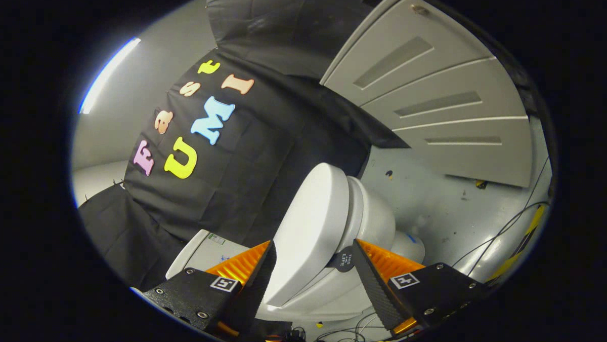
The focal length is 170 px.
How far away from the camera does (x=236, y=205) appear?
1.077 metres

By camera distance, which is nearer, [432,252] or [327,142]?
[432,252]

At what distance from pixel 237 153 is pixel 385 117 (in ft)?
3.260

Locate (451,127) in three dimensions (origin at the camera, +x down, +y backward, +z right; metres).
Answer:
(-0.090, -0.192, 0.256)

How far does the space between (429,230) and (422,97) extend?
0.497 metres

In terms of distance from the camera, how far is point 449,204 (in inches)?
15.16

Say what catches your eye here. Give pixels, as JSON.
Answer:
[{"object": "toilet", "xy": [316, 227]}]

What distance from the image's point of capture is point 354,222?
23.1 cm

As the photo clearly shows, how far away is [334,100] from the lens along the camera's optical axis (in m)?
0.989

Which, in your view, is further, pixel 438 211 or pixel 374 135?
pixel 374 135

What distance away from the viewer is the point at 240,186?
1083 mm

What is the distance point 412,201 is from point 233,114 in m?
1.268

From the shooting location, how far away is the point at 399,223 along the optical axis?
1.835ft

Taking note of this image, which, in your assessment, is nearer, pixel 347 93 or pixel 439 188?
pixel 347 93

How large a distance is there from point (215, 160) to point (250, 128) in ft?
1.179

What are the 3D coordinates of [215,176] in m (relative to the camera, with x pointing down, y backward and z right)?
(0.039, -1.073, -0.636)

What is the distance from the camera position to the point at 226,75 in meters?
1.100

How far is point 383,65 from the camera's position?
17.0 centimetres
